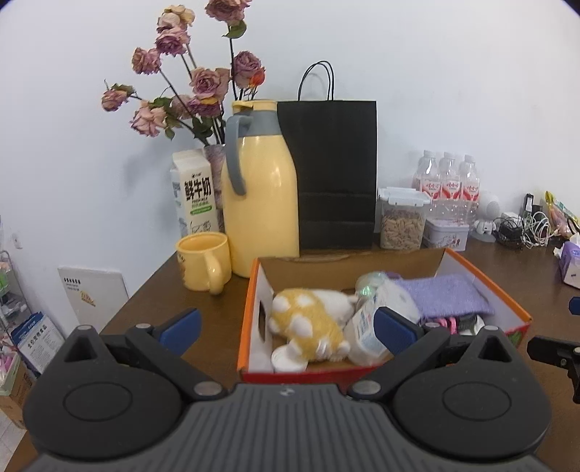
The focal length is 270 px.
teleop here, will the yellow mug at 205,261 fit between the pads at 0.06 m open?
no
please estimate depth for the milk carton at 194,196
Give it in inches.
20.6 in
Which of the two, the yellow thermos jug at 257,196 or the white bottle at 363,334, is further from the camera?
the yellow thermos jug
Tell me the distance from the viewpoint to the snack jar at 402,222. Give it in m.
0.547 m
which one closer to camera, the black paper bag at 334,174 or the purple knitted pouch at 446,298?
the purple knitted pouch
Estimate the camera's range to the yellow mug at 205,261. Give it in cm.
41.2 cm
